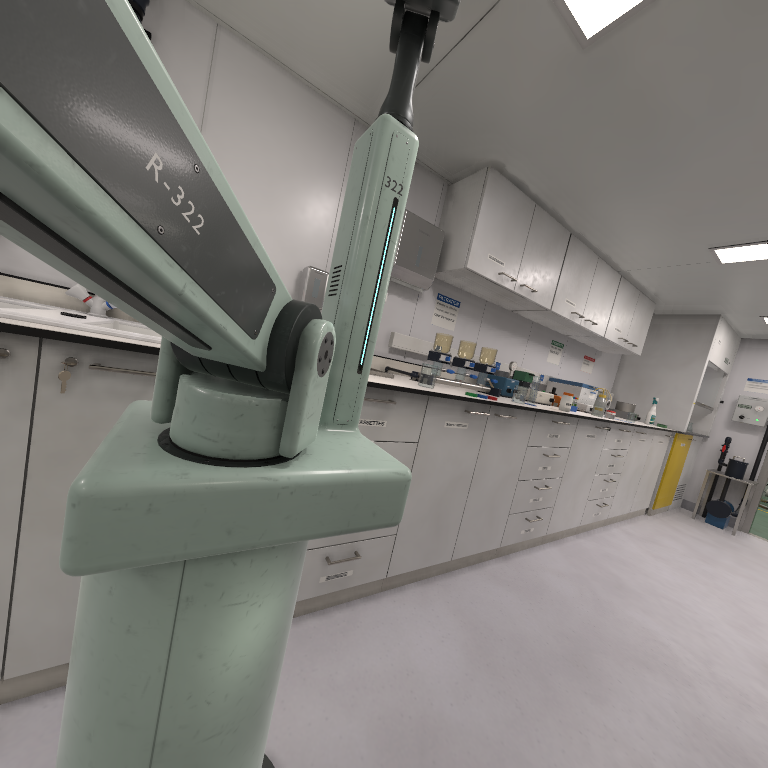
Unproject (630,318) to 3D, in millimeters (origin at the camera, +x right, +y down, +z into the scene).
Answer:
(2207, -586, 2701)

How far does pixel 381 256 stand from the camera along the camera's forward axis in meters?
0.500

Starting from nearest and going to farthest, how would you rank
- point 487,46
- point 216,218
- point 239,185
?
1. point 216,218
2. point 487,46
3. point 239,185

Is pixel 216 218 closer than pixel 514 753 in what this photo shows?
Yes

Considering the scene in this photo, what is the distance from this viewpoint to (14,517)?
66.4 cm

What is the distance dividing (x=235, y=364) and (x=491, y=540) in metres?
1.797

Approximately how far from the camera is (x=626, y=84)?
1036 millimetres

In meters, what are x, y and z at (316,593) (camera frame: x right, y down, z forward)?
(-0.252, 0.784, 1.128)

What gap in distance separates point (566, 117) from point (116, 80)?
5.443 ft

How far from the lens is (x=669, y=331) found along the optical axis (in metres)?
3.157

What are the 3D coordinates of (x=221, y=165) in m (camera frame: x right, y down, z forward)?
(-0.659, -0.886, 1.223)

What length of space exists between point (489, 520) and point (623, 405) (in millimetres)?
2470

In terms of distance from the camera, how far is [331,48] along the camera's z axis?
1.138m

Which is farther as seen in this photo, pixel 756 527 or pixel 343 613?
pixel 756 527

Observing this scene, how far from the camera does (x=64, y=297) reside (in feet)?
3.453

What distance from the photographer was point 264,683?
39.9 centimetres

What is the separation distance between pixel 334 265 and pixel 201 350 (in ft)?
1.019

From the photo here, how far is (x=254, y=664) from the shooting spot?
372 millimetres

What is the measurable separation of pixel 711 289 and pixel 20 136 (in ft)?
12.008

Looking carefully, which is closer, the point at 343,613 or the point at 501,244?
the point at 343,613

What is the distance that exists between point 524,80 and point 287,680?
216.2 cm

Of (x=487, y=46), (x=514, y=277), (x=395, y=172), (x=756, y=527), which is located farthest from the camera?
(x=756, y=527)

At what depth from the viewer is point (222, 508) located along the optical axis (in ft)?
0.954
